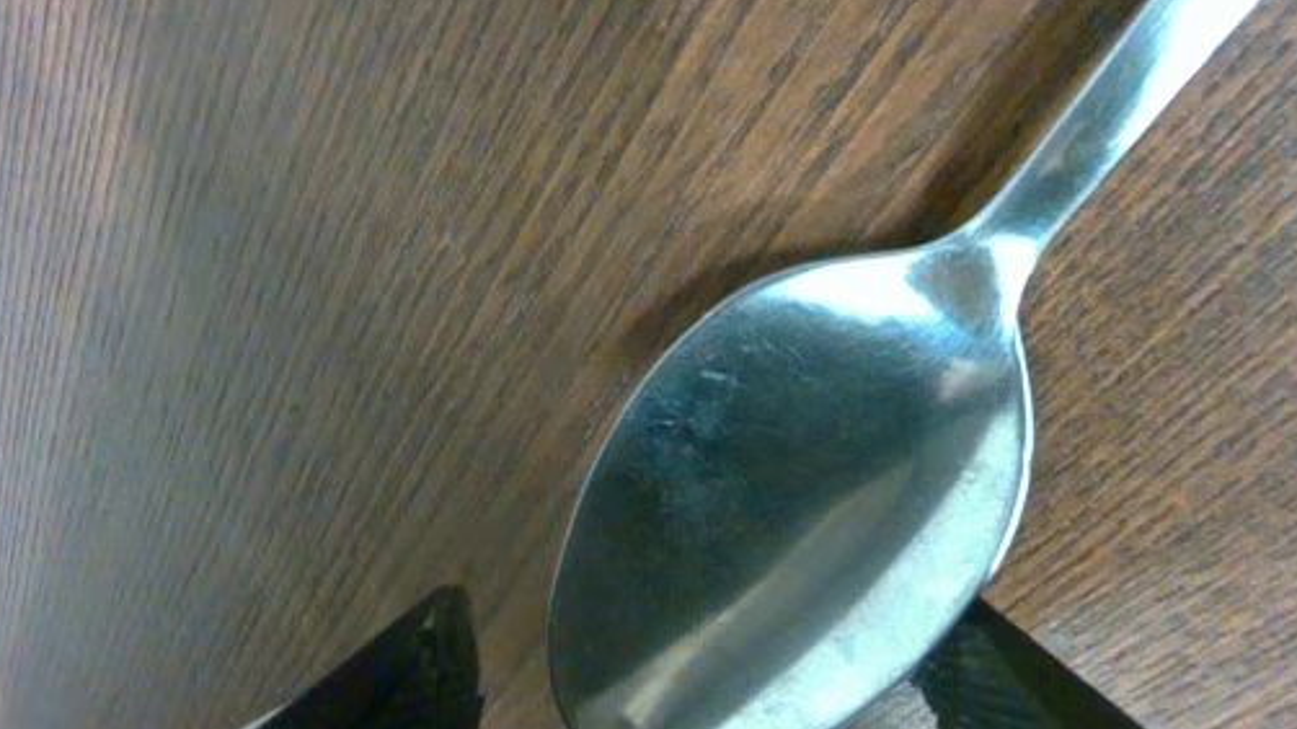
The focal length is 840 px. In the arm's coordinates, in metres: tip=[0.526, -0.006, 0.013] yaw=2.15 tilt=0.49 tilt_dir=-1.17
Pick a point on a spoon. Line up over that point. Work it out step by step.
Spoon: pixel (799, 518)
Going straight down, the gripper lands at: (696, 630)
Gap right in the picture: about 0.010 m
Gap up in the picture: about 0.016 m
Picture right, in the arm's axes = (cos(yaw), sin(yaw)) = (cos(2.15), sin(2.15)) = (-0.547, 0.837)
Picture up, in the arm's axes = (-sin(yaw), cos(yaw)) = (-0.837, -0.547)
Move = gap right * picture right + gap up * picture up = 0.010 * (-0.547, 0.837) + 0.016 * (-0.837, -0.547) = (-0.019, 0.000) m
Target = tip + move = (0.526, -0.006) + (-0.019, 0.000) = (0.507, -0.006) m
Distance to move = sqrt((-0.019)^2 + 0.000^2) = 0.019 m
Lined up before moving (within 0.02 m)? 0.019 < 0.02, so yes
